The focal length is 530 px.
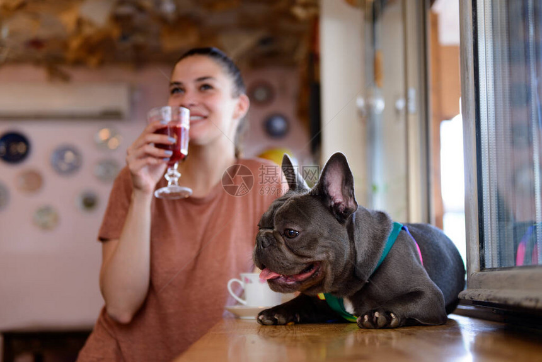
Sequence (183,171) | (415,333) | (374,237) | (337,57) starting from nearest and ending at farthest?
(415,333)
(374,237)
(183,171)
(337,57)

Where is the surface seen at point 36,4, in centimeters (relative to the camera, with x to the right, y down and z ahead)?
(-153, -116, 344)

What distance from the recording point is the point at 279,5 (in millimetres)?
3672

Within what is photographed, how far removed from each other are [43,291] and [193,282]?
4046 mm

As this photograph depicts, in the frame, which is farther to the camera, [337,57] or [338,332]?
[337,57]

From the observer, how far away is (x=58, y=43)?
14.3ft

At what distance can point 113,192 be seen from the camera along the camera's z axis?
4.27ft

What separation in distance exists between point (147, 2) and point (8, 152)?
235 cm

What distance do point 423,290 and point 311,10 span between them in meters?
2.18

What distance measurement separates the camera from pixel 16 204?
4836 millimetres

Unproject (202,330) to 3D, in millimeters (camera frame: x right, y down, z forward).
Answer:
(-153, 334, 1179)

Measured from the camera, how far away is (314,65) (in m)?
2.76

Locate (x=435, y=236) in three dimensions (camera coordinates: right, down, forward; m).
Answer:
(0.30, 0.10, 0.96)

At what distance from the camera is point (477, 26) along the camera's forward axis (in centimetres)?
83

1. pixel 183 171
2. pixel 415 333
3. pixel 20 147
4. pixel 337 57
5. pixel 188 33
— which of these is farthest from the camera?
pixel 20 147

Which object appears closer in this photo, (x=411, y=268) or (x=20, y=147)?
(x=411, y=268)

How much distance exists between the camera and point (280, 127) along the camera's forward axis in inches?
188

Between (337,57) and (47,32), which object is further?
(47,32)

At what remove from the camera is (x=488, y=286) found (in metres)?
0.72

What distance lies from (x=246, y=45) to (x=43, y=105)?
2224 mm

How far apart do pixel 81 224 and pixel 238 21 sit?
2357mm

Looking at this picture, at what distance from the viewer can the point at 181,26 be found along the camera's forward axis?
3.76 metres

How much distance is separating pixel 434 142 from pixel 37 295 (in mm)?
4180
